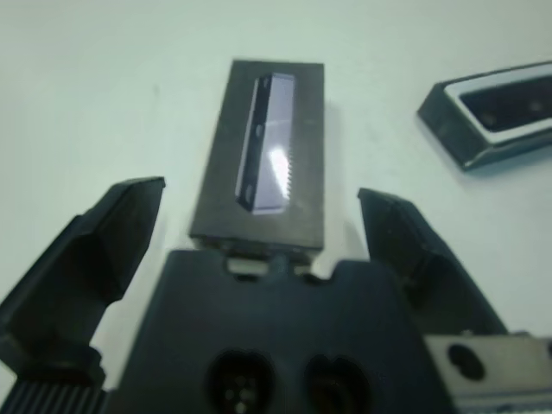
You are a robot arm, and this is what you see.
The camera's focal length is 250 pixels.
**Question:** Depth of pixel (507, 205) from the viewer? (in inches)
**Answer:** Approximately 5in.

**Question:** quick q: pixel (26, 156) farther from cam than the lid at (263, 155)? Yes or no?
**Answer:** yes

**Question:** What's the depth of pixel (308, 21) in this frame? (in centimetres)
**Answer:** Somewhere near 20cm.

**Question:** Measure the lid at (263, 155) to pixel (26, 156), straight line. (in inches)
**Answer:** My estimate is 6in.

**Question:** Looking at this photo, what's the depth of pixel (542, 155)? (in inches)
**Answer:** 6in.

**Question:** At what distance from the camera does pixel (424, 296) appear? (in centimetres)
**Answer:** Close to 8cm.

